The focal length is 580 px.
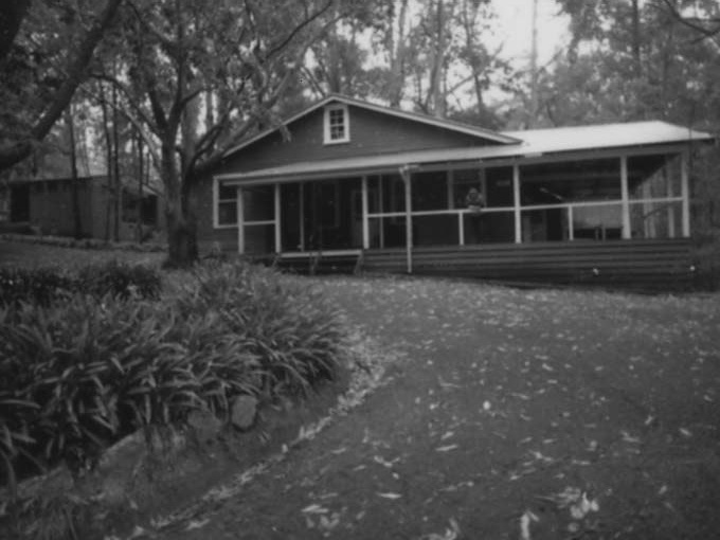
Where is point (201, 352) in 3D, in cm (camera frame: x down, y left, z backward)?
(67, 130, -473)

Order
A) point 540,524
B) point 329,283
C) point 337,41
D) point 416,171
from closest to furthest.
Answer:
point 540,524 → point 329,283 → point 416,171 → point 337,41

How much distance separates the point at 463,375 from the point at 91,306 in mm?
3928

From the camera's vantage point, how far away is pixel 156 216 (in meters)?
32.9

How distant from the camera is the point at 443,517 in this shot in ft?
12.2

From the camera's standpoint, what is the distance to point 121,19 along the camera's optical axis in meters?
11.0

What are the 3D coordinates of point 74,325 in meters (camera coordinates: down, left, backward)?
(0.42, 2.16, -4.38)

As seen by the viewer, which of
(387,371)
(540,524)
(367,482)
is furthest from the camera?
(387,371)

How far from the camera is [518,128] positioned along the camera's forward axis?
38510mm

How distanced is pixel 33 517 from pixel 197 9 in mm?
11474

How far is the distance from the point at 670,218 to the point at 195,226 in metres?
12.2

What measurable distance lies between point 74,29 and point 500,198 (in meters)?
12.1

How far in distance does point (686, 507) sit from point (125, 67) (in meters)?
20.3

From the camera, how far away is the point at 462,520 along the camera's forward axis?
3680mm

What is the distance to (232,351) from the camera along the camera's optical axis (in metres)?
4.96

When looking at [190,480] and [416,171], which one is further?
[416,171]

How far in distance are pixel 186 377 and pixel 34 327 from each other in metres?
1.13

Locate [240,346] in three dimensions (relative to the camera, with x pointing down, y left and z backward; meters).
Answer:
(0.69, 1.08, -5.21)

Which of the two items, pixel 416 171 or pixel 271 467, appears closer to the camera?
pixel 271 467

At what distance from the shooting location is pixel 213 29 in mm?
12905

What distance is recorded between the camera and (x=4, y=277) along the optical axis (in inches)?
328

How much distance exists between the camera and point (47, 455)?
11.6 ft
